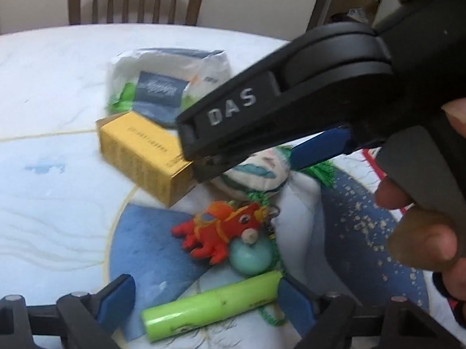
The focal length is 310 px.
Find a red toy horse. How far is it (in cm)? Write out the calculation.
Pixel: (227, 222)
Opposite edges: (190, 249), (259, 206)
Span in pixels = √((259 - 190)² + (249 - 206)²) = 81 px
Actual span ≈ 4.7 cm
Depth = focal length · actual span / span in pixels = 310 · 4.7 / 81 = 18.0 cm
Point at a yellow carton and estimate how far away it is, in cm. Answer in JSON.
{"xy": [141, 149], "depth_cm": 19.1}
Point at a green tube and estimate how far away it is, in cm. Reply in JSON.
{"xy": [184, 314], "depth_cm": 14.6}
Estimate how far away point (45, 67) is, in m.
0.30
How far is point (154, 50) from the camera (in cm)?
22.1
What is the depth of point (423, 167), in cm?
8.8
